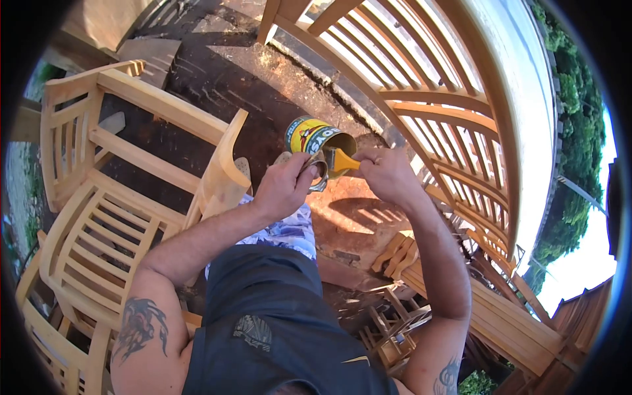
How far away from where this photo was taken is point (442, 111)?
48.8cm

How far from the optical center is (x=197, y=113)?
1.862 ft

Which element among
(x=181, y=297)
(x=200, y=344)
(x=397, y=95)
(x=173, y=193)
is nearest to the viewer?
(x=200, y=344)

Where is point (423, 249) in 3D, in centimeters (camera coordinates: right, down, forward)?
(17.8, 6.6, 28.4)

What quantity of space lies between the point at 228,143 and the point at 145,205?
62.4 cm

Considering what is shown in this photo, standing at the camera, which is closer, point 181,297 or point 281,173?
point 281,173

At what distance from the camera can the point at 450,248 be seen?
0.253m

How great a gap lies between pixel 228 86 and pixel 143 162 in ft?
1.915

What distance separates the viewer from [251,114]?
3.405 feet

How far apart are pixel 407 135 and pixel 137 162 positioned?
1.235 meters

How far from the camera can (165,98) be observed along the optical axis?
499 millimetres

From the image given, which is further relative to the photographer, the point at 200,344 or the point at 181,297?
the point at 181,297

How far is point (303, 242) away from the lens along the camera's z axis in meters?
0.659

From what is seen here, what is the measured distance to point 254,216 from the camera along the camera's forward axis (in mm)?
319

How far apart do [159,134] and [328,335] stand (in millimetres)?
1272

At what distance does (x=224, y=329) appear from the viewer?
0.648ft

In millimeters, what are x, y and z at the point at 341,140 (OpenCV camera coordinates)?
(58, -136, 388)

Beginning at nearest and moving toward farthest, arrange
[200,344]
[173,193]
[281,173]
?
[200,344] < [281,173] < [173,193]

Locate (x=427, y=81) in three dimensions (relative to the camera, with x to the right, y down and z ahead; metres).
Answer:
(0.328, -0.357, 0.422)

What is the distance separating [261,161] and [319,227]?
0.689 m

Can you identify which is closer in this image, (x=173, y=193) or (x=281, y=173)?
(x=281, y=173)

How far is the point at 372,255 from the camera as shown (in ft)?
6.340

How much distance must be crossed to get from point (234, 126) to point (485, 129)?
84.0cm
